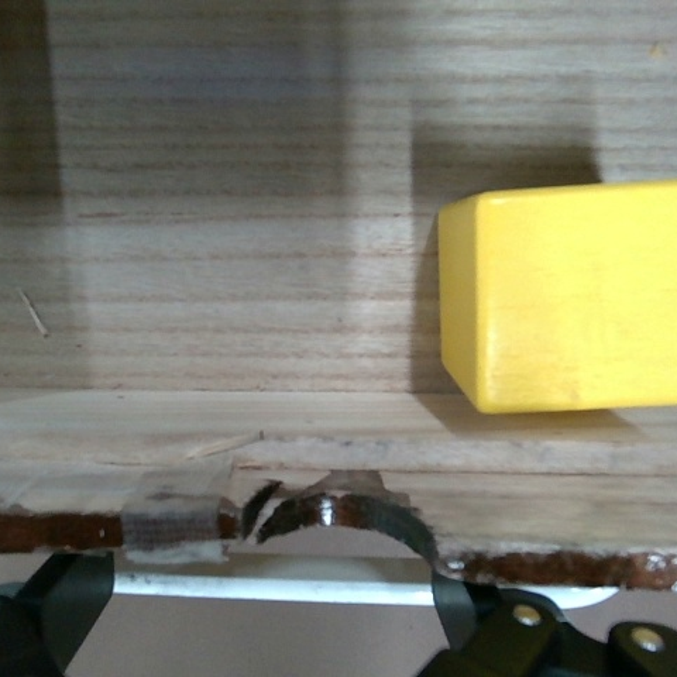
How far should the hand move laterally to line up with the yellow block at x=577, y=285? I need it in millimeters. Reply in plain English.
Centering the tool tip on the yellow block at x=577, y=285 calls for a sideways translation of 68 mm to the right.
